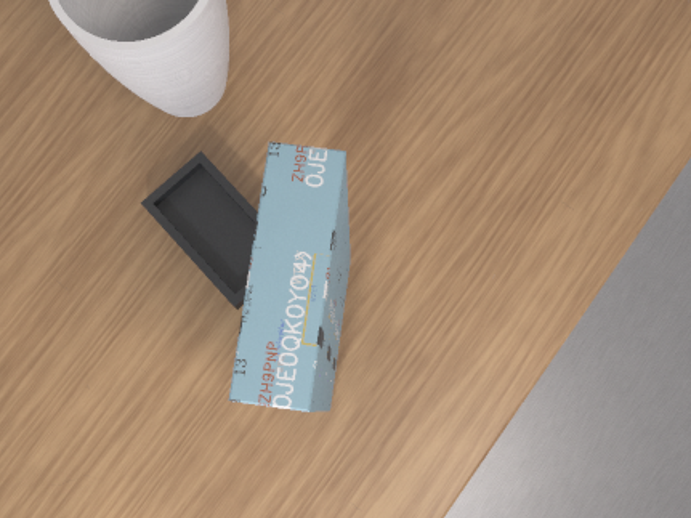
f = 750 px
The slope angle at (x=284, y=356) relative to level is 0°.
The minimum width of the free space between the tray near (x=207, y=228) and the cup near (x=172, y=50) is 27 mm.
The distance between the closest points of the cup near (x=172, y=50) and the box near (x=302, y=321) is 105 mm.
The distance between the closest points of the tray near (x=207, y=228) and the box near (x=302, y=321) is 6 mm.
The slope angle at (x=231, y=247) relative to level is 0°.
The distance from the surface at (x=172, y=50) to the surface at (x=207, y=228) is 135 mm.
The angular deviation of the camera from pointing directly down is 11°.
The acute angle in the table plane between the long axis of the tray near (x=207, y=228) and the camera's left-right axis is 47°.
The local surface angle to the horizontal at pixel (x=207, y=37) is 87°.
